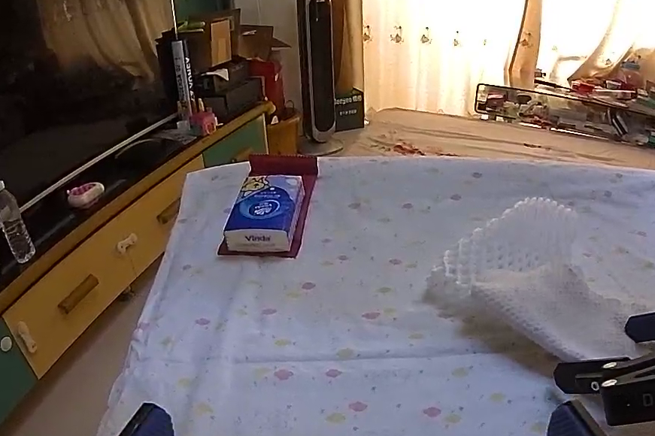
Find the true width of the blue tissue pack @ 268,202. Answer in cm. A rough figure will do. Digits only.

6

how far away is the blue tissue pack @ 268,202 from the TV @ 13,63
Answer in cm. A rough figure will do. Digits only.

131

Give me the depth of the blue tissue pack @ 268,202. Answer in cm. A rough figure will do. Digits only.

37

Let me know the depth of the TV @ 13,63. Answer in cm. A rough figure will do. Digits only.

101

